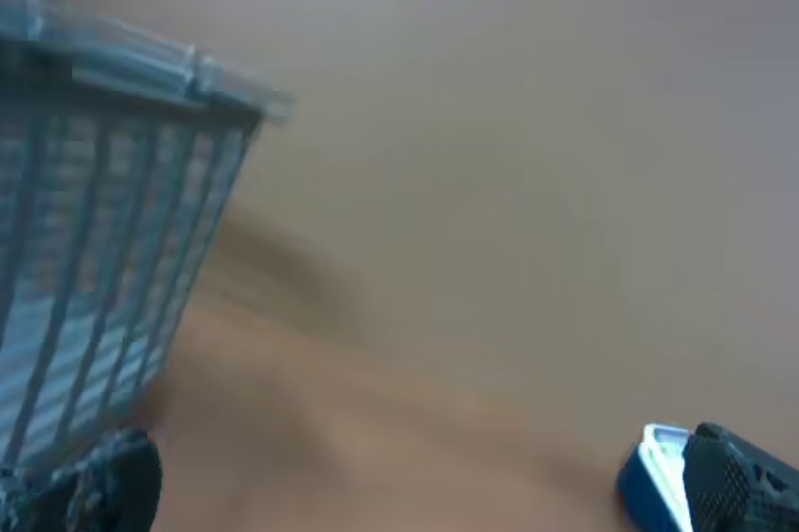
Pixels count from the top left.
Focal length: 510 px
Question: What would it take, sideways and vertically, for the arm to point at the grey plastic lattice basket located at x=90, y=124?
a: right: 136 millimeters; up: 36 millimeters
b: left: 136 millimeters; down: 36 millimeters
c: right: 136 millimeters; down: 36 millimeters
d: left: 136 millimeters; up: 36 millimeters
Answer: d: left: 136 millimeters; up: 36 millimeters

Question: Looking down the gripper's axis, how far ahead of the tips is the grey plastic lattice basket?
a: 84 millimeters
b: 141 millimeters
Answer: b: 141 millimeters

